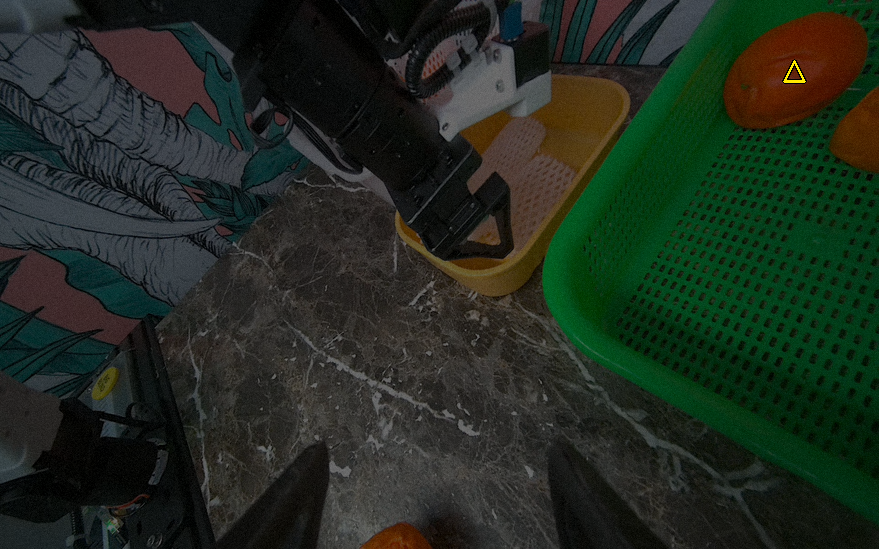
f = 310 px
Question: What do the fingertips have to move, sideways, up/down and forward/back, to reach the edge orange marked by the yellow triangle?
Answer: 27.9 centimeters right; 11.8 centimeters up; 22.4 centimeters forward.

